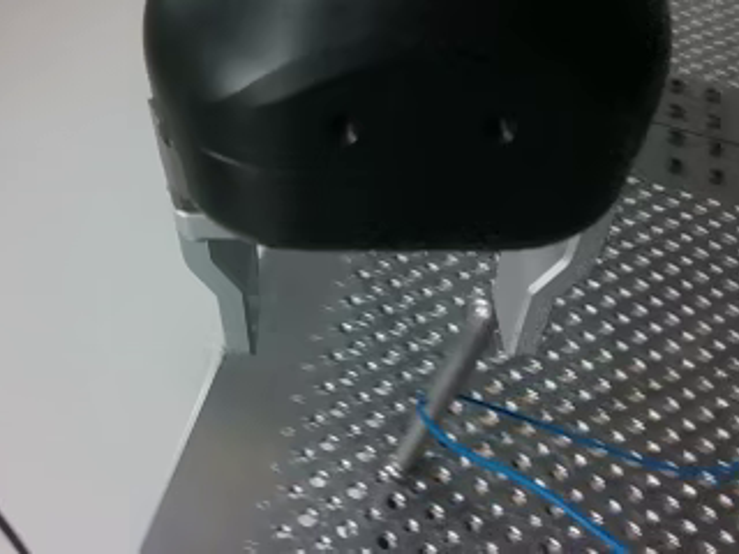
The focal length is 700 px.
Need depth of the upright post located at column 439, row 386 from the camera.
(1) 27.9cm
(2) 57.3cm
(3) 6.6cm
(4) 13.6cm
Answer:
1
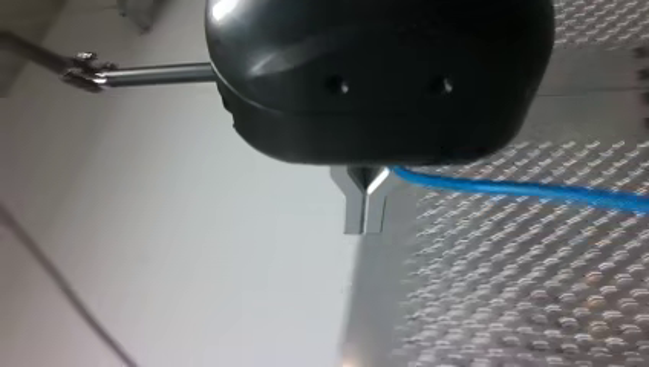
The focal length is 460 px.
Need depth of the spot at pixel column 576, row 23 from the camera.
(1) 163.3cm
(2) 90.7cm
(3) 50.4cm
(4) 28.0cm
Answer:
3
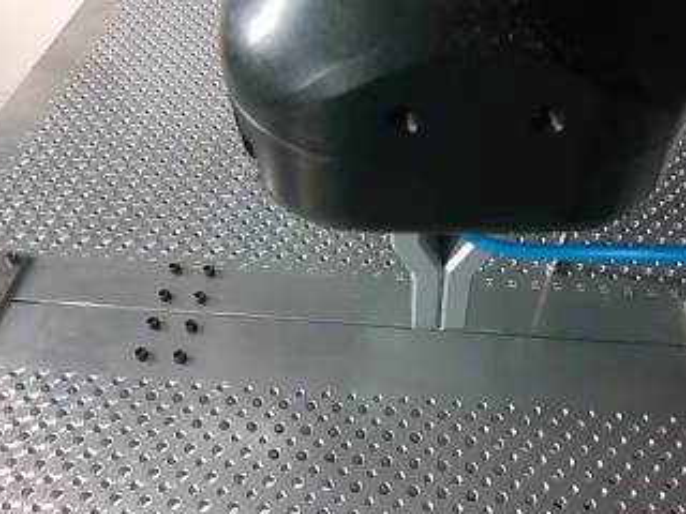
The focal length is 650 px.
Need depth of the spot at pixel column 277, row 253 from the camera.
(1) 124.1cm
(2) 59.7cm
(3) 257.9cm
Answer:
2
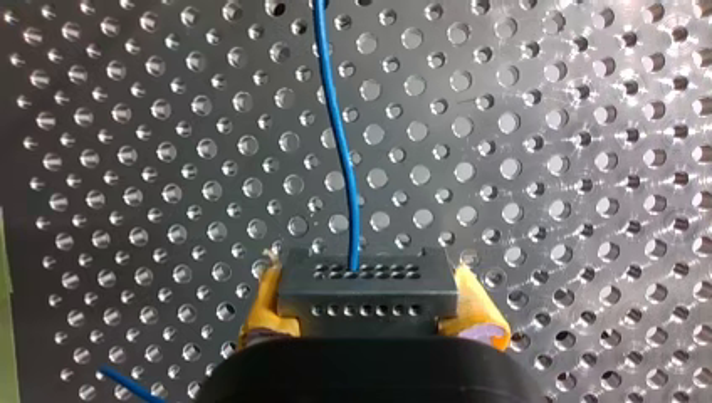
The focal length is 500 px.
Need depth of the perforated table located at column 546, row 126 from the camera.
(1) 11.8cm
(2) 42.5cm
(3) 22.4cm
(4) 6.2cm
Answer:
3
